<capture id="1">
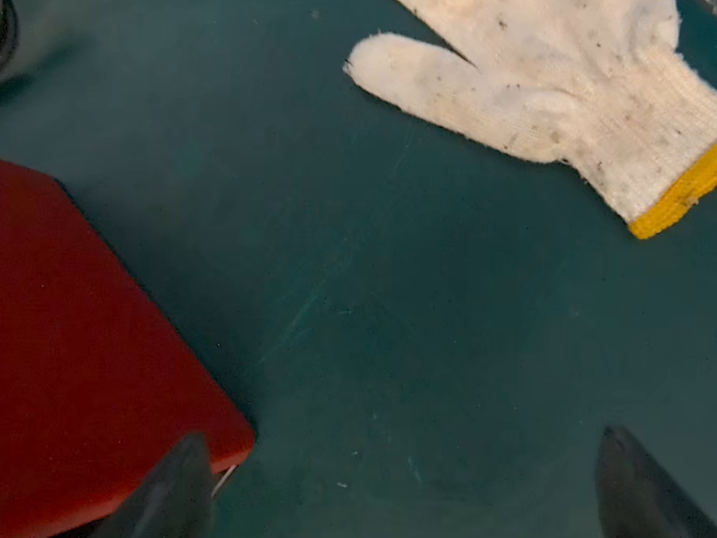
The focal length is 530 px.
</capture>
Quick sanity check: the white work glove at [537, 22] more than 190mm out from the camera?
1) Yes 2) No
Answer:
1
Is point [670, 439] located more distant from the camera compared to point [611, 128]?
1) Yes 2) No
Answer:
2
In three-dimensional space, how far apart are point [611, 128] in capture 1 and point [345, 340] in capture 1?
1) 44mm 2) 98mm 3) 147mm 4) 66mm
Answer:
3
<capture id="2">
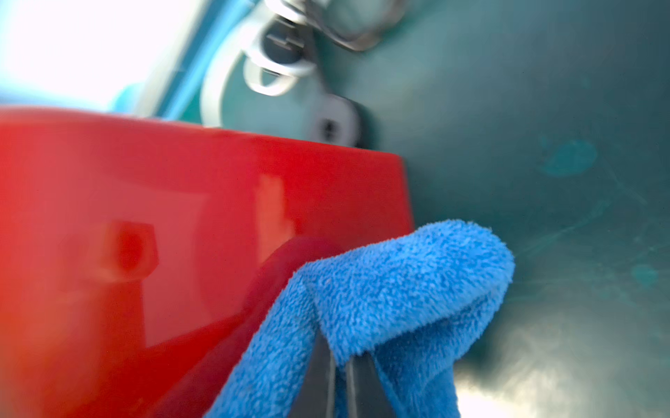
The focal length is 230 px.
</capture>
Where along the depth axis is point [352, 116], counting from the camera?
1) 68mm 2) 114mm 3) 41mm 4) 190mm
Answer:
4
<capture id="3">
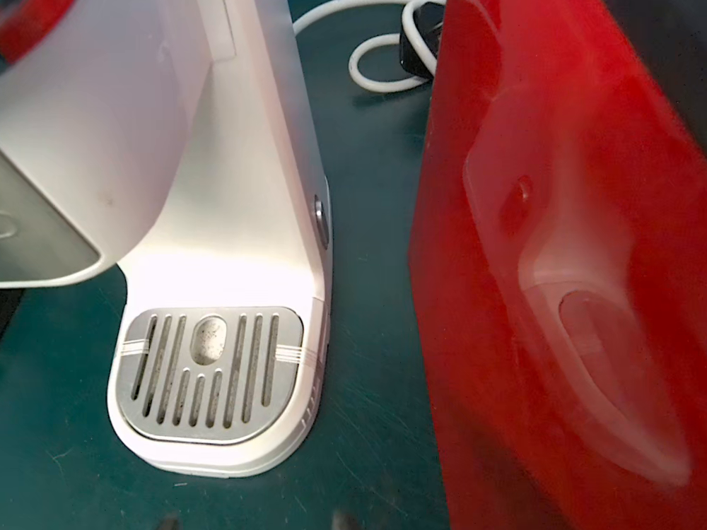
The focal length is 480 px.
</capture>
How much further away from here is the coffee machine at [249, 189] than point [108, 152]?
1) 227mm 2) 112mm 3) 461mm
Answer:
2
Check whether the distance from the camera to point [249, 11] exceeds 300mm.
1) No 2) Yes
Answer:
1
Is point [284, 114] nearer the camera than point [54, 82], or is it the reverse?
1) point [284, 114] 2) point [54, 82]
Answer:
2
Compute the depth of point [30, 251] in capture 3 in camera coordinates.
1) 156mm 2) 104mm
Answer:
2
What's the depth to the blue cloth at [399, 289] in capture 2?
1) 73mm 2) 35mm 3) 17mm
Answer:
1
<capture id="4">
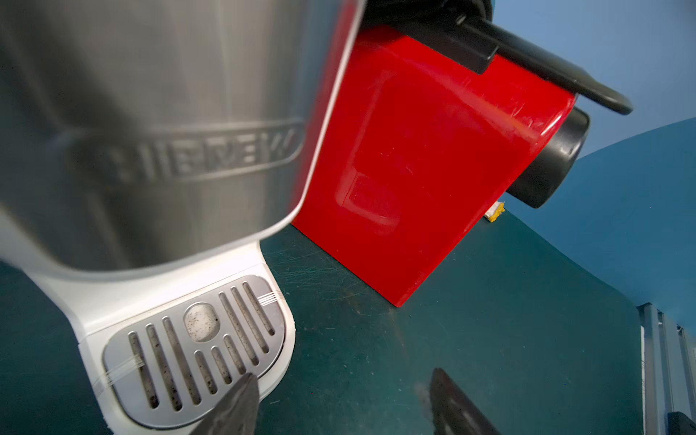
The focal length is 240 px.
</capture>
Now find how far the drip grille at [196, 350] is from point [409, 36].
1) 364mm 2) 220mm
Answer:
2
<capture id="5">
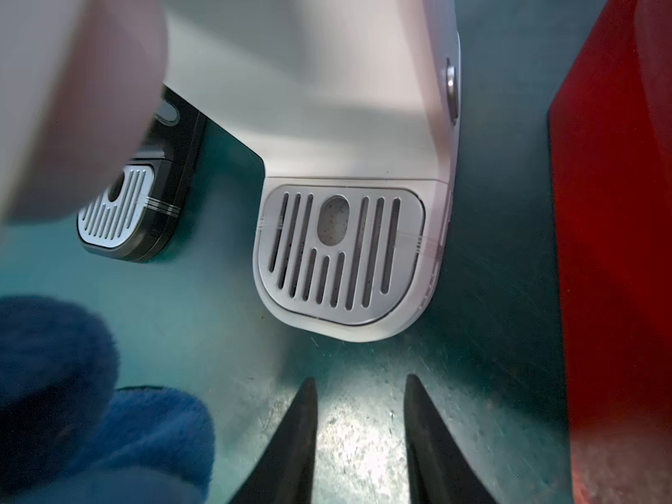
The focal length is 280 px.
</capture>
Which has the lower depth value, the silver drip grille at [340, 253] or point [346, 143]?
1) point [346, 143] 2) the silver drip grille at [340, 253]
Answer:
1
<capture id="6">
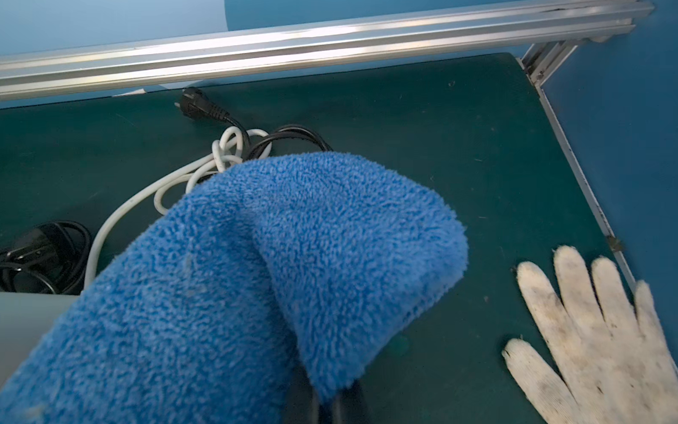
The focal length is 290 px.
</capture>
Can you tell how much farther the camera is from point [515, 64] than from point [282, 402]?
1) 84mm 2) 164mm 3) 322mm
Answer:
3
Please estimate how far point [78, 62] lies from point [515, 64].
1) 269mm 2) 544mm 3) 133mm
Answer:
2
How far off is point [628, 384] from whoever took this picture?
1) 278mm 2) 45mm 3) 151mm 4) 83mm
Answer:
1
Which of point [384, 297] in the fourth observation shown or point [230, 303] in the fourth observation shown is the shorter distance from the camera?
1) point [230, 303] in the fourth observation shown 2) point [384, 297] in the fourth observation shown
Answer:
1
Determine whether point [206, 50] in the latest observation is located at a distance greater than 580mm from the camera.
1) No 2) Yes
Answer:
1
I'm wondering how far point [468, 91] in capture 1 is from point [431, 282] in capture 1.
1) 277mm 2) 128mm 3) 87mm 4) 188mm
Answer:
3
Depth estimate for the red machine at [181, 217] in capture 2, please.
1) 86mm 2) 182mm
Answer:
1
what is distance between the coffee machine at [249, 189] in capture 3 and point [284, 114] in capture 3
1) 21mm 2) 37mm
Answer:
2
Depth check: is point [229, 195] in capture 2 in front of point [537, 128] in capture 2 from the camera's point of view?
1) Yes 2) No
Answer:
1
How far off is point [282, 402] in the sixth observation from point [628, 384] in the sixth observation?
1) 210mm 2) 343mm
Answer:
2
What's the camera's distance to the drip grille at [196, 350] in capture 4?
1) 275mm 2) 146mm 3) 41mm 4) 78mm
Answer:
2
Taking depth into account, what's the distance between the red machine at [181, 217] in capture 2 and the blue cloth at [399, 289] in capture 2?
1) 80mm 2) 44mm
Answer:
1
